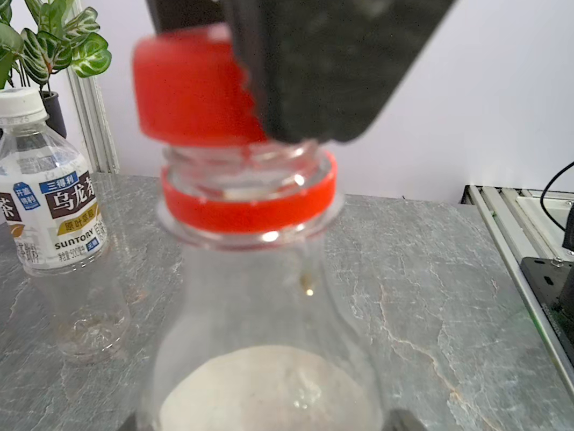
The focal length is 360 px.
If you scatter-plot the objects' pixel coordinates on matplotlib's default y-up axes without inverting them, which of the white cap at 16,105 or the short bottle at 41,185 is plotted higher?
the short bottle
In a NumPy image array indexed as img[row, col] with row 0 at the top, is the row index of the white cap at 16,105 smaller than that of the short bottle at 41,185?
yes
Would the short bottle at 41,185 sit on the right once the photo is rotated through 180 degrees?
yes
